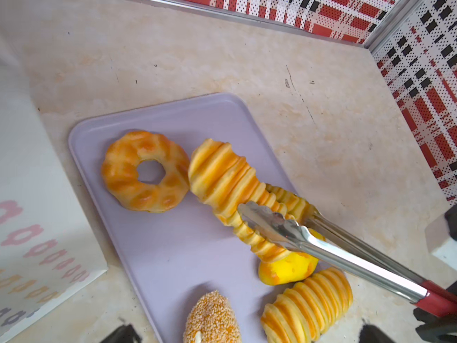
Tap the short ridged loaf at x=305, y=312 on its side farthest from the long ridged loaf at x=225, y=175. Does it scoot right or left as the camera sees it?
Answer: left
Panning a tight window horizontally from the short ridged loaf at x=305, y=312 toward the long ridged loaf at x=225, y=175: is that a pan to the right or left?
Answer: left
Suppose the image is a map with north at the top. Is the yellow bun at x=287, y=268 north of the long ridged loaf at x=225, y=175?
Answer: no
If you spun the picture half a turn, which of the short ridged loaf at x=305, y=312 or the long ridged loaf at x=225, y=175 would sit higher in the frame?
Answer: the short ridged loaf
